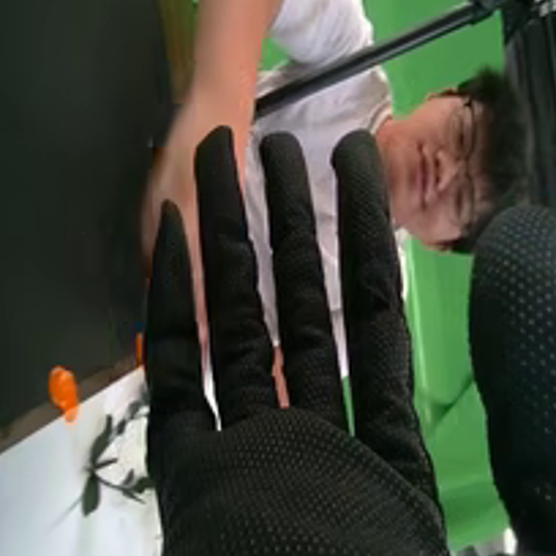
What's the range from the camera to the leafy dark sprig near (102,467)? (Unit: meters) Depth: 0.210 meters.
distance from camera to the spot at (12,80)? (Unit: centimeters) About 18.1 centimeters from the camera.
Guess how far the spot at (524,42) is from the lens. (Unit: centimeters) Approximately 248.2 centimeters.
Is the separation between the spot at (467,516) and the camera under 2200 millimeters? yes
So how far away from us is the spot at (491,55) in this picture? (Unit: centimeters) About 134.0 centimeters.
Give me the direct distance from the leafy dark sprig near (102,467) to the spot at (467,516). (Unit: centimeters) Just about 151.5 centimeters.
